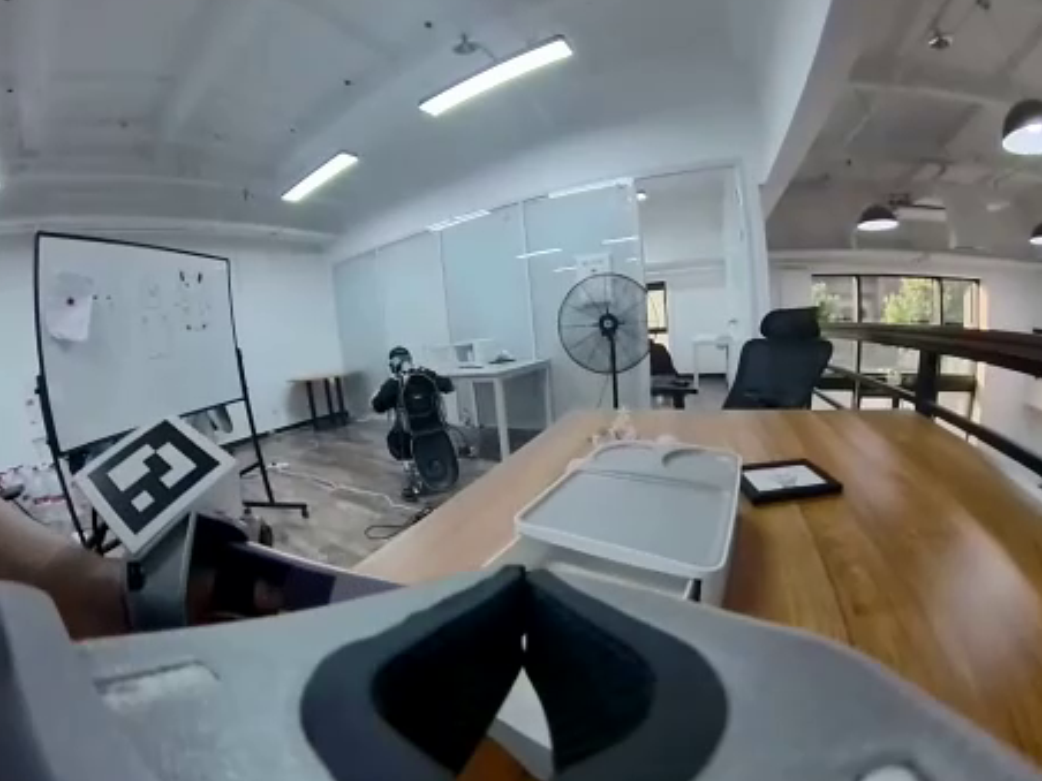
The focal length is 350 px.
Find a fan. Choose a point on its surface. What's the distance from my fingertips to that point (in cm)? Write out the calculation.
Where the fingertips would meet: at (496, 561), depth: about 10.7 cm
Fan: at (600, 316), depth: about 268.8 cm
Ahead = object depth - fingertip depth = 268.8 - 10.7 = 258.1 cm
Right of the fingertips: about 66.6 cm
Down from the fingertips: about -70.4 cm
Straight-line distance = sqrt(ahead^2 + right^2 + down^2) = sqrt(258.1^2 + 66.6^2 + (-70.4)^2) = 275.7 cm
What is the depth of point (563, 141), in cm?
276.0
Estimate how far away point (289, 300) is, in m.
4.347
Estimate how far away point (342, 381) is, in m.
4.959
